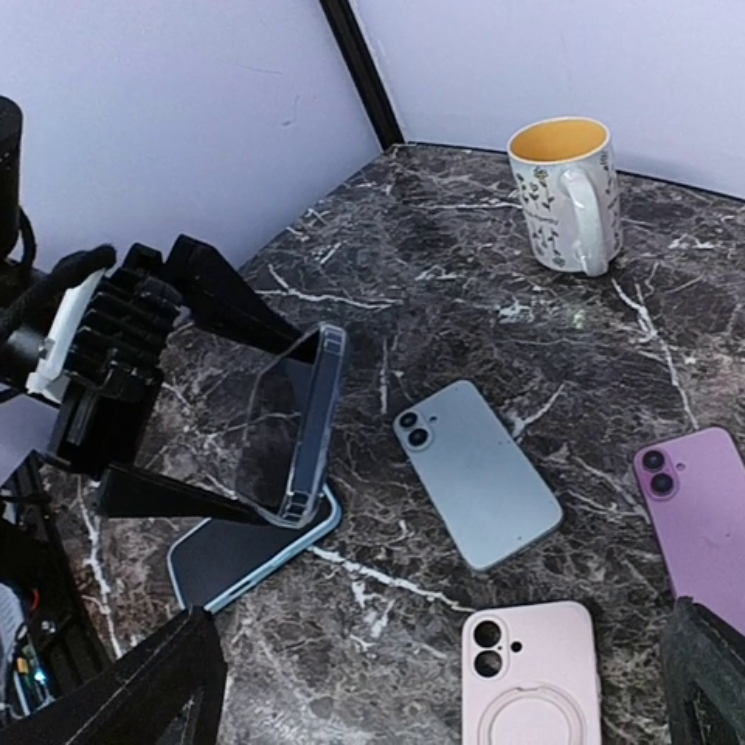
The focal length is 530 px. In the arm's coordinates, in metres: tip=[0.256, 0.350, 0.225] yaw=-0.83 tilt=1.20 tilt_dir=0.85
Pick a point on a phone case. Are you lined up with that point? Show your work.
Phone case: at (540, 697)
Going straight down, the gripper lands at: (546, 720)
Offset right in the image ≈ -0.003 m
Offset up in the image ≈ 0.013 m
Image right, in the arm's axes = (cos(yaw), sin(yaw)) = (cos(-0.83), sin(-0.83)) = (0.675, -0.738)
Image up, in the arm's axes = (-sin(yaw), cos(yaw)) = (0.738, 0.675)
Move = offset right * image right + offset up * image up = -0.003 * (0.675, -0.738) + 0.013 * (0.738, 0.675) = (0.008, 0.011) m
New position = tip + move = (0.256, 0.350) + (0.008, 0.011) = (0.264, 0.361) m
Length of the move = sqrt(0.008^2 + 0.011^2) = 0.014 m
Lined up (within 0.02 m)? 0.014 < 0.02, so yes
